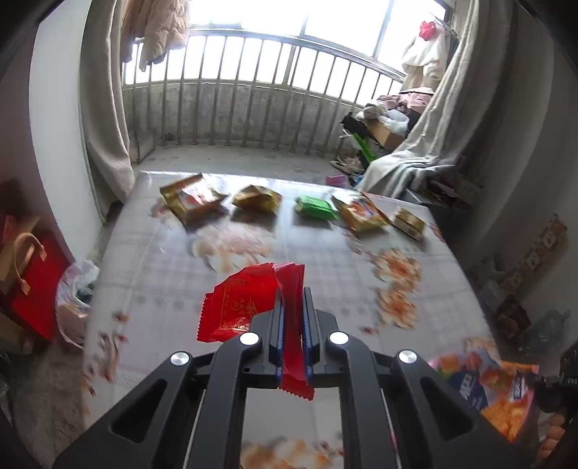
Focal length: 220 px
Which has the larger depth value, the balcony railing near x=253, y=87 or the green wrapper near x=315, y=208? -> The balcony railing.
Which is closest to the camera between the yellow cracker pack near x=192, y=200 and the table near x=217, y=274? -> The table.
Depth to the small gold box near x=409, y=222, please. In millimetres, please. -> 449 millimetres.
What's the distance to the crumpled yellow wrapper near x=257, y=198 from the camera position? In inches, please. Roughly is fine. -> 16 inches.
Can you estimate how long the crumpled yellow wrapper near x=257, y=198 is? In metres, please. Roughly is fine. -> 0.09 metres.
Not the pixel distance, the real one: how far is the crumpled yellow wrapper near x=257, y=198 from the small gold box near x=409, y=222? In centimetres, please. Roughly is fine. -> 33 centimetres.
